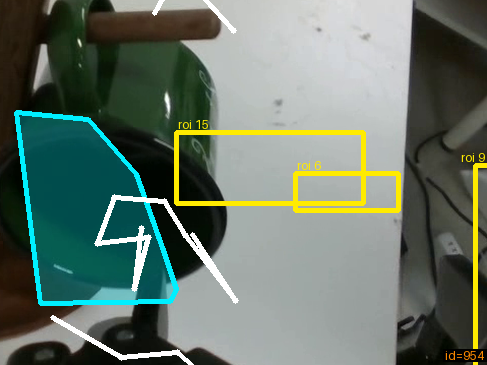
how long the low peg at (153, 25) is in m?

0.045

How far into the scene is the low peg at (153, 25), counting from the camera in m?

0.204

